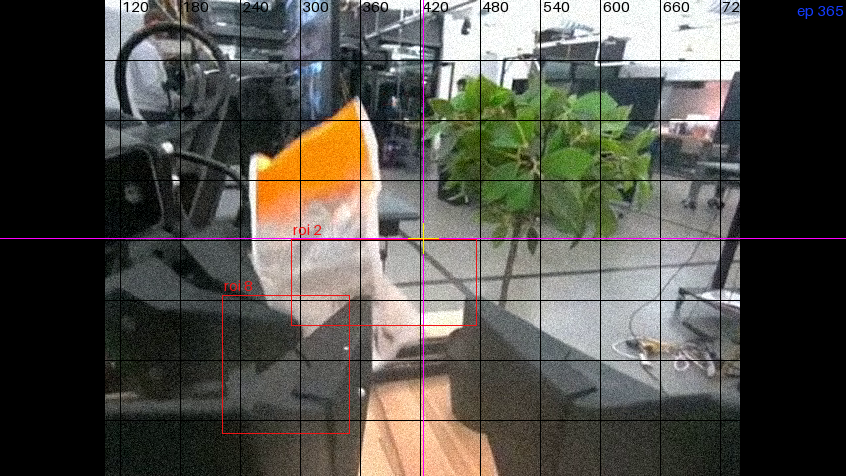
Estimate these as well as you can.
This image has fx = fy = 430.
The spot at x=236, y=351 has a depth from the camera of 0.16 meters.
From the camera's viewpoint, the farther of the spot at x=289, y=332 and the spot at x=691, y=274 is the spot at x=691, y=274.
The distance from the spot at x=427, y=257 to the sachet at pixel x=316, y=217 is 3.45 meters.
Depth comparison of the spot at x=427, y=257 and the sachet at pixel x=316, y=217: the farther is the spot at x=427, y=257.
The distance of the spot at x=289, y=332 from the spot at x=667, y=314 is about 3.33 meters.
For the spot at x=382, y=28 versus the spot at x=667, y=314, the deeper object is the spot at x=382, y=28.
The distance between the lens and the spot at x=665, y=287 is 3.42 meters.
